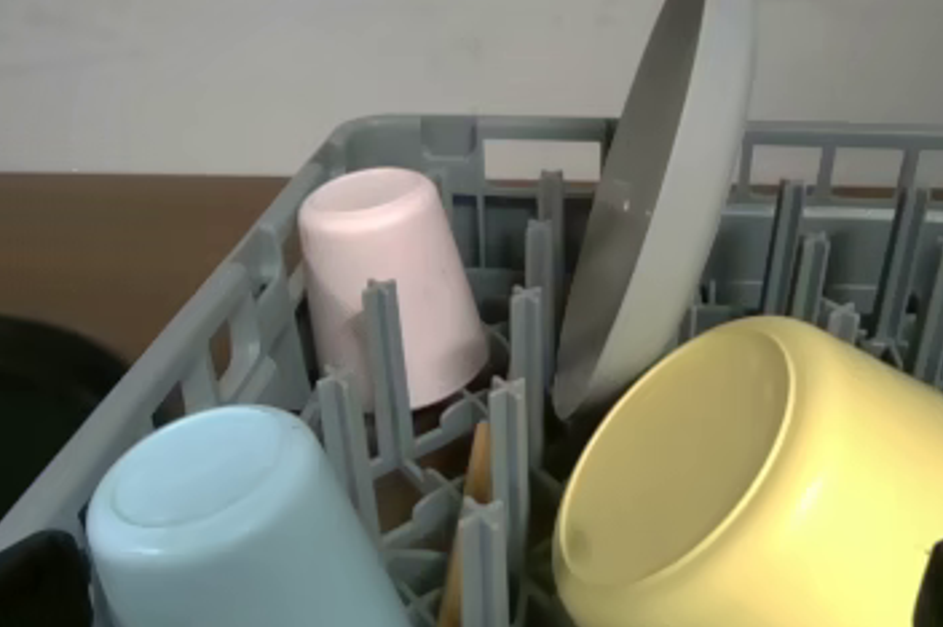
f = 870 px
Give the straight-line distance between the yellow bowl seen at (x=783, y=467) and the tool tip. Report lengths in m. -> 0.111
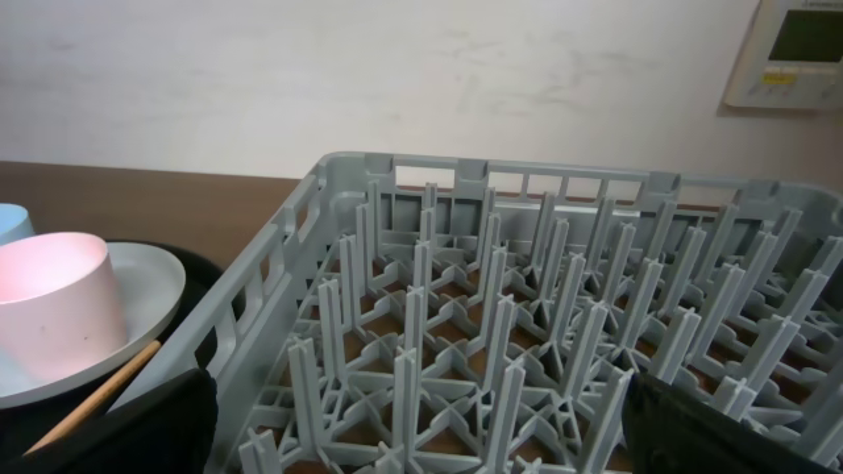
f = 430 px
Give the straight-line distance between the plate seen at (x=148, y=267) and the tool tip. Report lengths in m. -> 0.396
